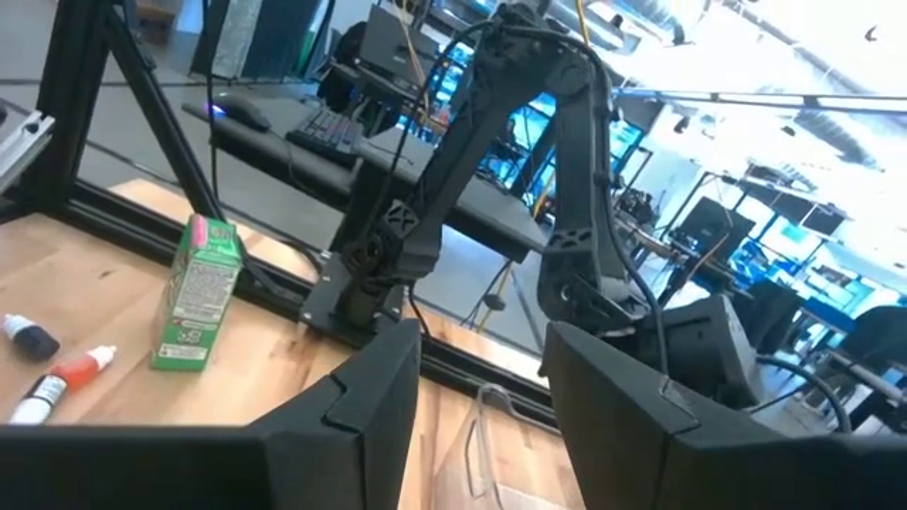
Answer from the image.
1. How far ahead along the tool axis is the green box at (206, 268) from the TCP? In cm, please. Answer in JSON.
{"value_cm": 24.5}
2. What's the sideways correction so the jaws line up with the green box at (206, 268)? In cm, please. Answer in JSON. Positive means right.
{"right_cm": -20.8}
